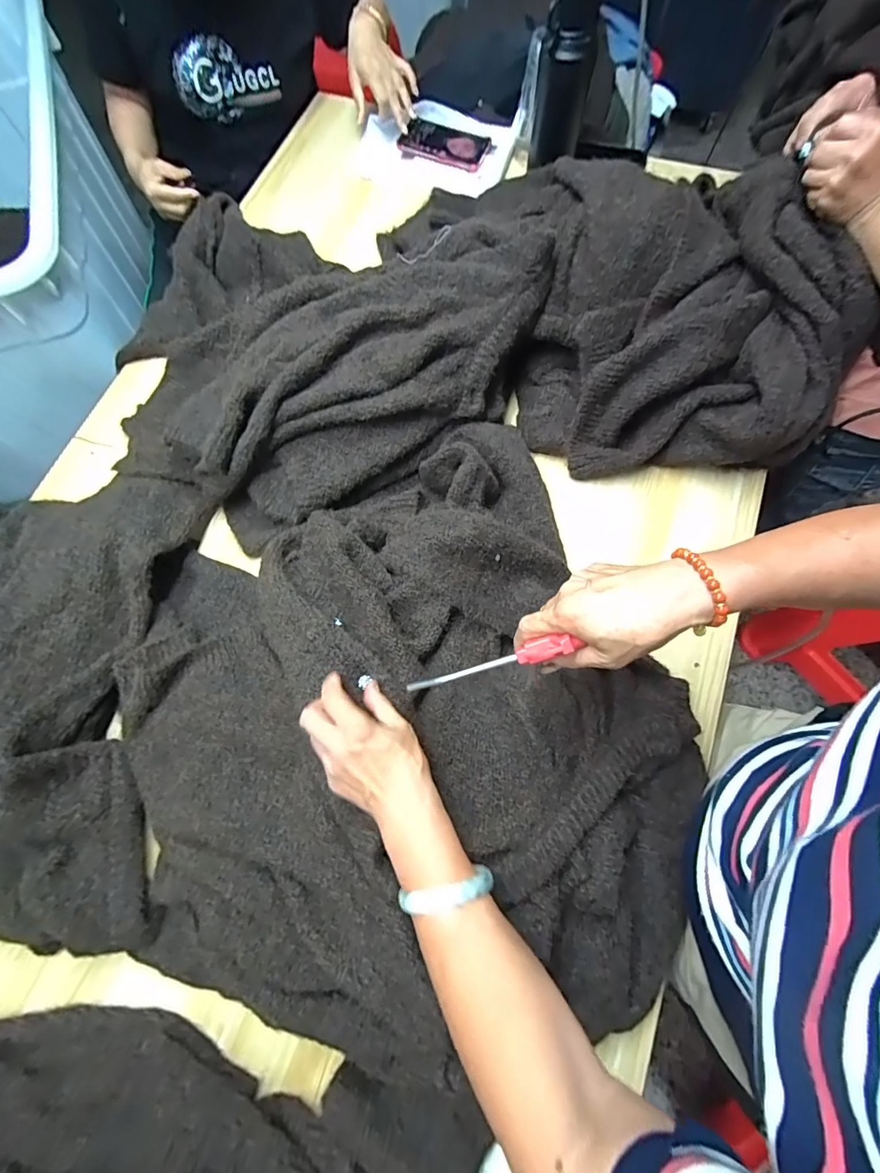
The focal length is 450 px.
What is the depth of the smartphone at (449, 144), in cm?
83.3
